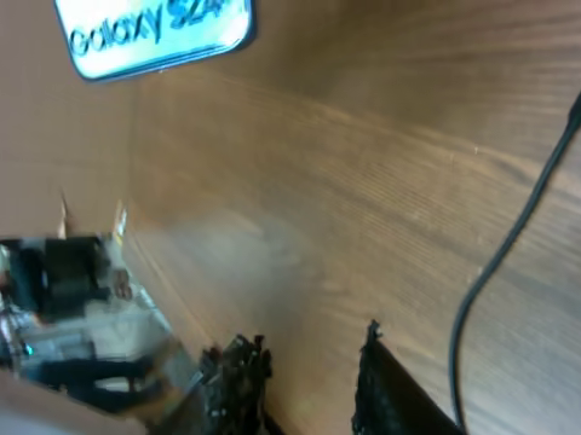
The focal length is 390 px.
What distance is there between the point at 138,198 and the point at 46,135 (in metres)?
0.182

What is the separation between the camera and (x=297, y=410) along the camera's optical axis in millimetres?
436

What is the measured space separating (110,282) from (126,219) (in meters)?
2.524

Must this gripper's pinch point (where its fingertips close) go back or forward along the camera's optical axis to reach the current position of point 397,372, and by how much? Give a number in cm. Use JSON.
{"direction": "back", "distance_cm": 2.1}

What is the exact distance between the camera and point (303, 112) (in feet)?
1.375

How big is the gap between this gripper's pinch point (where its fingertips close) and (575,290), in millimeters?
221

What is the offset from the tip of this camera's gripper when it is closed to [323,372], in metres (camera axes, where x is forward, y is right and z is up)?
(0.308, 0.029, -0.126)

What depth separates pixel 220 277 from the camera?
551 mm

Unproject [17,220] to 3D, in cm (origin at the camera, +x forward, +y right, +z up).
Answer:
(72.2, -48.2, -0.5)

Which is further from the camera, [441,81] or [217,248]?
[217,248]

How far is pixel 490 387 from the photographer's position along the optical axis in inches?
10.76

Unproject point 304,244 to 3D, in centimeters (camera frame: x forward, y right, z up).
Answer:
(42.1, 1.6, -2.9)

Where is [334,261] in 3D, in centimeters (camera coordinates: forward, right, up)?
(38.7, 4.4, -4.4)

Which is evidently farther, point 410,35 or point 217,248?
point 217,248

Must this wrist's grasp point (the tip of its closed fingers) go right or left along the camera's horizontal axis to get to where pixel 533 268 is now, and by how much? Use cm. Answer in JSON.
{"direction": "right", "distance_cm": 15.6}

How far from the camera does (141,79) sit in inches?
30.03

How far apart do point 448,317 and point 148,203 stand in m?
0.597

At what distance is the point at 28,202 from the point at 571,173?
31.71 inches

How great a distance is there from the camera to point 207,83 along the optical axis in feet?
1.873

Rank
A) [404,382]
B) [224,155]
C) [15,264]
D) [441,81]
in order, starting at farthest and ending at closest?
[15,264] → [224,155] → [441,81] → [404,382]

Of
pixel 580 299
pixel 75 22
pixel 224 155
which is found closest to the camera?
pixel 75 22

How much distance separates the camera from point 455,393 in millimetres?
294

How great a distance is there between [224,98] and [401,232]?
0.328m

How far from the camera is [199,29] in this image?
0.118 metres

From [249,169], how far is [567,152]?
34.4 cm

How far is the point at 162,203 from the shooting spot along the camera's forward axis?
0.695 meters

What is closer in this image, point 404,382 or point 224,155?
point 404,382
